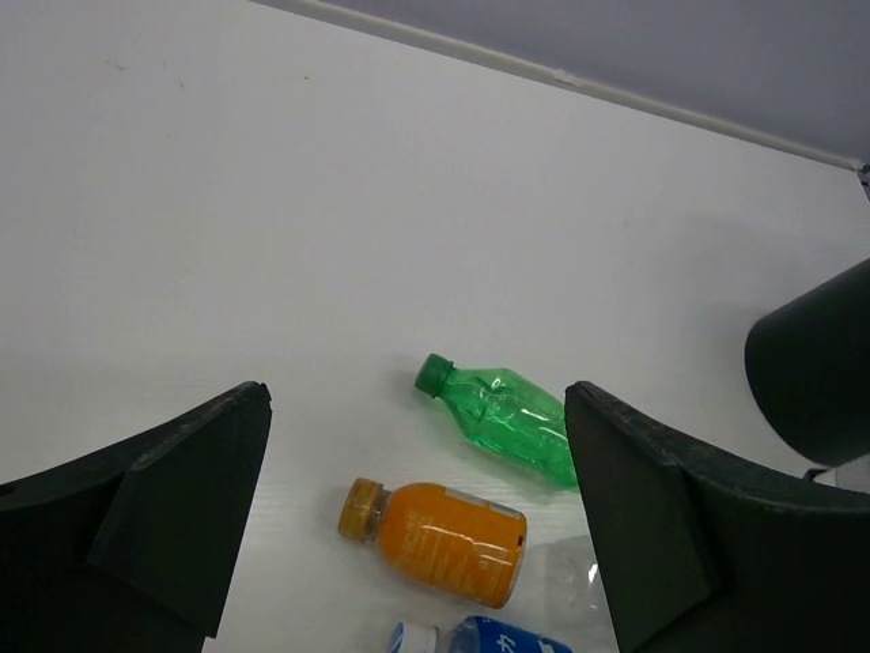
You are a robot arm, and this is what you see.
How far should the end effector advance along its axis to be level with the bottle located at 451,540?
about 2.5 centimeters
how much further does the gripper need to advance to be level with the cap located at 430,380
about 14.2 centimeters
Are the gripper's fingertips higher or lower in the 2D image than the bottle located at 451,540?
higher
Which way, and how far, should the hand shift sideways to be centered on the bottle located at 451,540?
1.4 centimeters right
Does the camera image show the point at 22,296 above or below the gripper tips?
above
